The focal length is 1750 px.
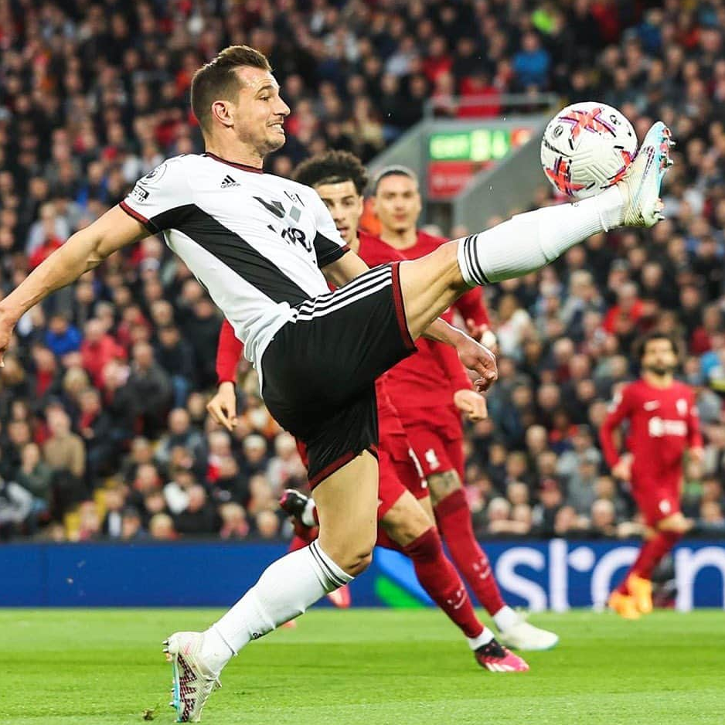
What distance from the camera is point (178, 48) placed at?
23.5 meters

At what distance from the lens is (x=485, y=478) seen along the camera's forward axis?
1633 centimetres

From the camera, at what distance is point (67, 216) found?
21091mm

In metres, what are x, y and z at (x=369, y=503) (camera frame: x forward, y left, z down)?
(5.71, -0.02, 0.46)

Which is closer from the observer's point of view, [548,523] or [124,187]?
[548,523]

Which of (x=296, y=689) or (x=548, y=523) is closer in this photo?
(x=296, y=689)

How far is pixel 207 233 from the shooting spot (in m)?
5.85

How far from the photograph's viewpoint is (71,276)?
5.60 metres

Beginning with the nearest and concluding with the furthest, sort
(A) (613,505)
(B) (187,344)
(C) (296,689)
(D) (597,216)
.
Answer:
(D) (597,216)
(C) (296,689)
(A) (613,505)
(B) (187,344)

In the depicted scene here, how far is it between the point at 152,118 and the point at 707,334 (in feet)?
29.1

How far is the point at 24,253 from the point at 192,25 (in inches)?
178

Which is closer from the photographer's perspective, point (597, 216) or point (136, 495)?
point (597, 216)

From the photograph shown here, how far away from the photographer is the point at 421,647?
32.0ft

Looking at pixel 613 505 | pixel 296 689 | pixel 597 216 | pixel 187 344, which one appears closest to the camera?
pixel 597 216

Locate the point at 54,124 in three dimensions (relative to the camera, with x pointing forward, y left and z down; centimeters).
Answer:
(2317, 410, -317)

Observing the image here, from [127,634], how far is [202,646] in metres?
5.79

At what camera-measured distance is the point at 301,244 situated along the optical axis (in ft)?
19.7

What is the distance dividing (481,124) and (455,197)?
3.41 feet

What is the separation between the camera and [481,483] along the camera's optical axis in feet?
53.0

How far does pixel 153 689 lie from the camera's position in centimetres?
700

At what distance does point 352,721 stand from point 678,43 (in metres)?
15.3

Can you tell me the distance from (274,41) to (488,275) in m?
18.0

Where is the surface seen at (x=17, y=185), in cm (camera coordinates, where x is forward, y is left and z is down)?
(2236, 443, -227)
